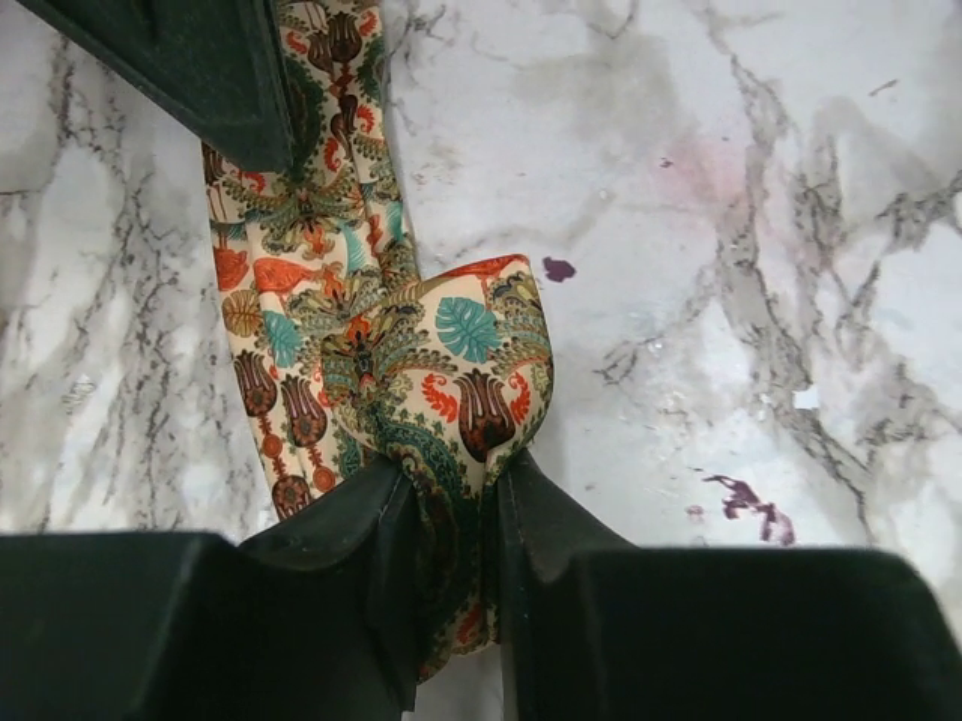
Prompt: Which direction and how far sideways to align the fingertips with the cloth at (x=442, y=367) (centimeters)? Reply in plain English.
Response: The side-to-side move that centers the gripper on the cloth is 0.2 cm to the left.

